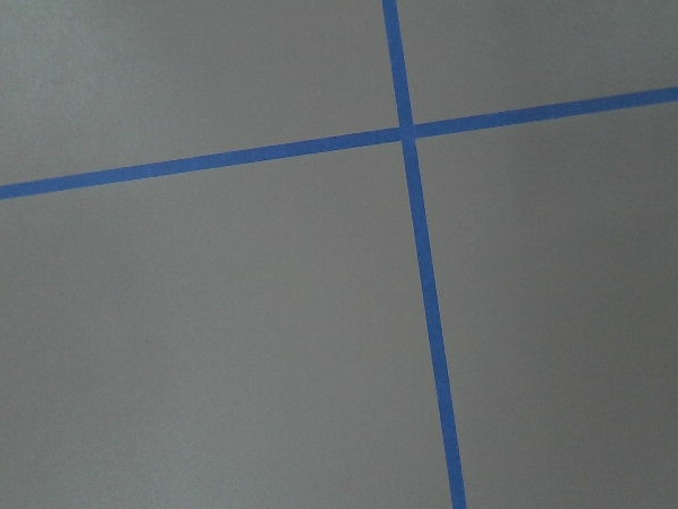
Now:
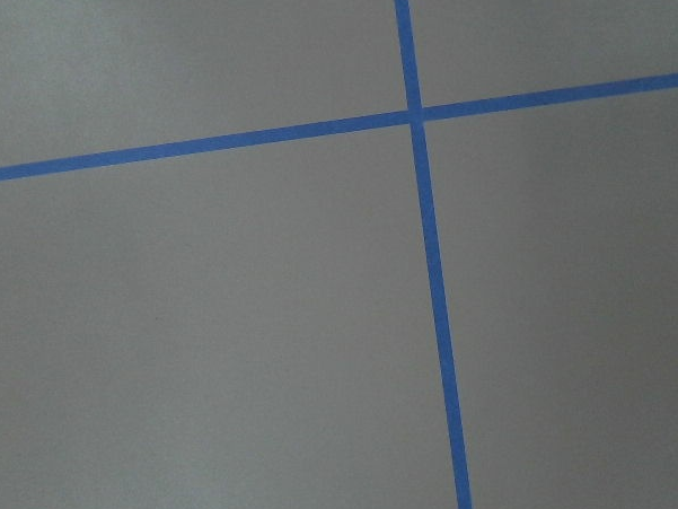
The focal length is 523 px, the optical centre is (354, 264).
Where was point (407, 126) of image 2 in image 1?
[399, 144]
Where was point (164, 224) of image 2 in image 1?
[153, 244]
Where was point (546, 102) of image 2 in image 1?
[538, 118]
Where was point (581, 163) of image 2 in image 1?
[574, 179]
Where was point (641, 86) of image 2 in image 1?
[632, 101]
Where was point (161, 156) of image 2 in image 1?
[150, 175]
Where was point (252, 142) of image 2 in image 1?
[242, 161]
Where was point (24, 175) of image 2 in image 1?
[9, 196]
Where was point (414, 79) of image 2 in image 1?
[405, 96]
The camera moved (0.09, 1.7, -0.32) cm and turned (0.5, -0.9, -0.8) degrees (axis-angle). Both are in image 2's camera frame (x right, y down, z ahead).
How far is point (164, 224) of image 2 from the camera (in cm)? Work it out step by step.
Match in image 1: (153, 244)
Lens distortion: small
With the camera's turn undone = (153, 244) rotated by (-0.5, 0.9, 0.8) degrees = (163, 246)
Shift in y = 246 − 224 = 22 px
Pixels from centre = 246 − 264 = -18 px
Depth = (focal length × move down − pixels from centre × move ahead) ÷ shift = (523 × 1.7 − (-18) × (-0.32)) ÷ 22 = (889.1 − 5.76) ÷ 22 = 883.34 ÷ 22 = 40.2 cm
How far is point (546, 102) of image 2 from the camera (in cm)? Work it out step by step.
Match in image 1: (538, 118)
Lens distortion: small
With the camera's turn undone = (538, 118) rotated by (-0.5, 0.9, 0.8) degrees = (549, 125)
Shift in y = 125 − 102 = 23 px
Pixels from centre = 125 − 264 = -139 px
Depth = (focal length × move down − pixels from centre × move ahead) ÷ shift = (523 × 1.7 − (-139) × (-0.32)) ÷ 23 = (889.1 − 44.48) ÷ 23 = 844.62 ÷ 23 = 36.7 cm
